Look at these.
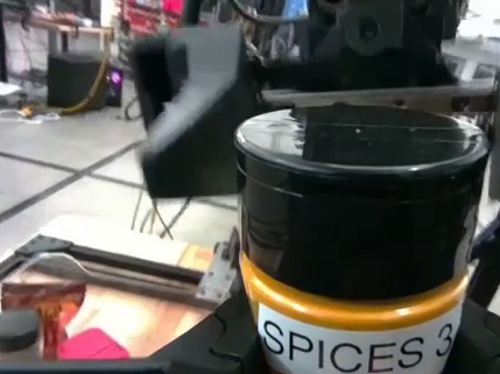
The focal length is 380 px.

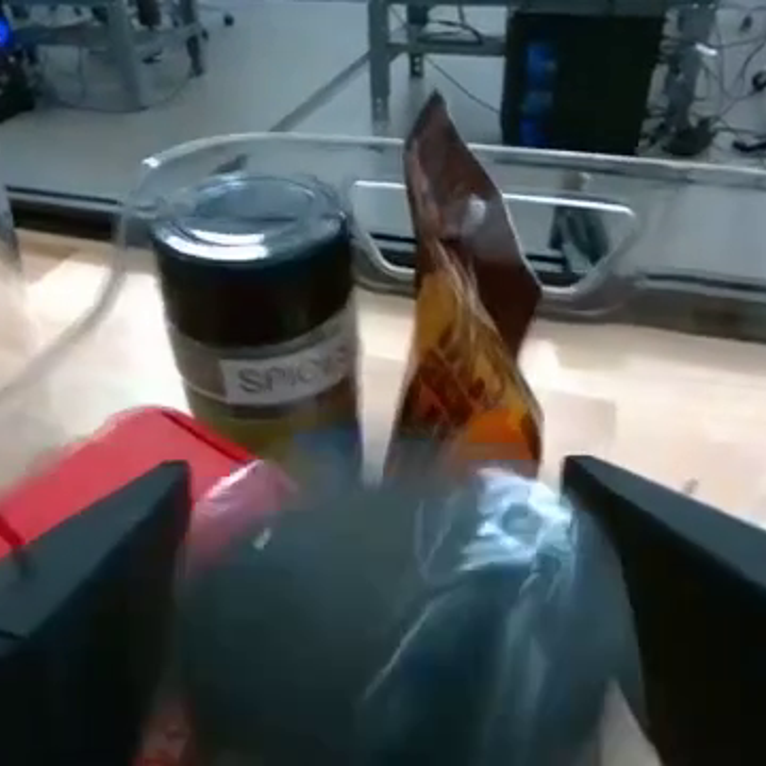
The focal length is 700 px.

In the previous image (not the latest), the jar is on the right.
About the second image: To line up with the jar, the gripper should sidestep left.
